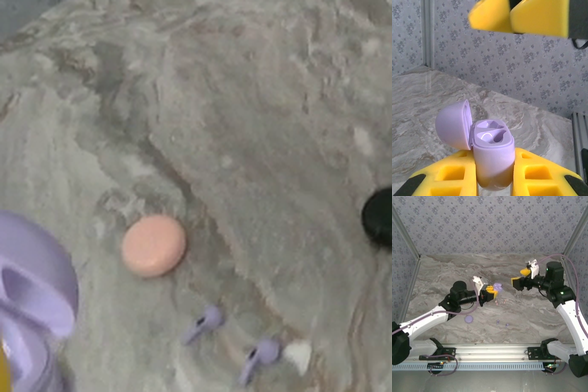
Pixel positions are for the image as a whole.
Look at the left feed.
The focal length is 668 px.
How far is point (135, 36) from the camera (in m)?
0.708
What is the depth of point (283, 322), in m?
0.447
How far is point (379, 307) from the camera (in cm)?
43.9
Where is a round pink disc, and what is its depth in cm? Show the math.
Pixel: (152, 246)
Edge pixels: (121, 245), (186, 245)
Apparent size = 186 - 121 = 65 px
True size ~ 5.0 cm
Distance from the camera = focal length * true size / apparent size = 668 * 5.0 / 65 = 51.4 cm
